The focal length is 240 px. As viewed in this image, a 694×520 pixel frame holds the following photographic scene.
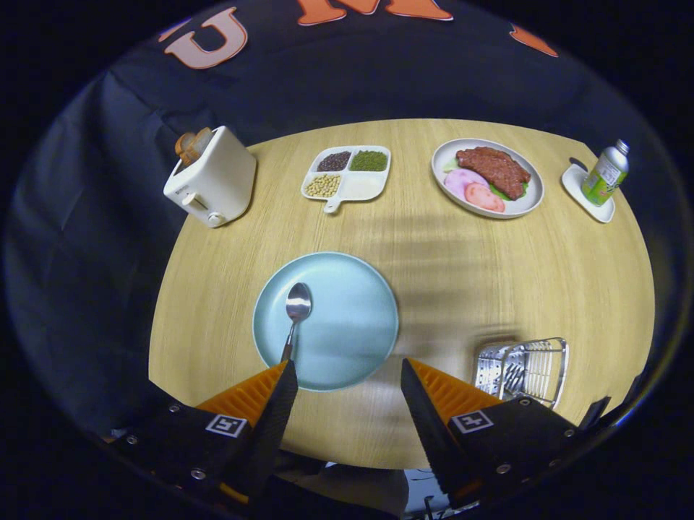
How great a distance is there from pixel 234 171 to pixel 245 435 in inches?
20.05

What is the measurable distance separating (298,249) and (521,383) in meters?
0.41

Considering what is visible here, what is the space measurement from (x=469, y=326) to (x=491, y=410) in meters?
0.22

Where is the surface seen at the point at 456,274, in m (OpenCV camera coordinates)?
(0.146, 0.020, 0.293)

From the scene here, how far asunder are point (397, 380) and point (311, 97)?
29.35 inches

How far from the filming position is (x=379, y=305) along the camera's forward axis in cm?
29.2

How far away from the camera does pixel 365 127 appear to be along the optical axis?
0.52 metres

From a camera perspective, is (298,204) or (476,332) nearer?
(476,332)

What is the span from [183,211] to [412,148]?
3.161ft

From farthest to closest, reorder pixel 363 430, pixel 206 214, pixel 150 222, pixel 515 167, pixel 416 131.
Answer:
1. pixel 150 222
2. pixel 416 131
3. pixel 206 214
4. pixel 515 167
5. pixel 363 430

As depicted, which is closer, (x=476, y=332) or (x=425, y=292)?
(x=476, y=332)

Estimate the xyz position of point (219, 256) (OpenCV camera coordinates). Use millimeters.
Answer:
(-261, -12, 437)

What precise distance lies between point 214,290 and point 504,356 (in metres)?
0.46

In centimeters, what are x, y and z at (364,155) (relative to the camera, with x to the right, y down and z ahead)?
(3.5, -24.2, 43.6)

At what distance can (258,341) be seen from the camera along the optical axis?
300 millimetres

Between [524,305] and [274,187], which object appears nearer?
[524,305]

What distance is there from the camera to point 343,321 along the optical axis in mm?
302

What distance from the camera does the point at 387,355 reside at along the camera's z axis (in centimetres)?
24.6

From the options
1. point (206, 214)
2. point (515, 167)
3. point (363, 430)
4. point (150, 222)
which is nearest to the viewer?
point (363, 430)

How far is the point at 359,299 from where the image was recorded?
307mm

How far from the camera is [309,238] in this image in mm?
390

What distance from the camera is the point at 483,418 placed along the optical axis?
0.187 ft

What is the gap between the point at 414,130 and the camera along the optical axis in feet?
1.53
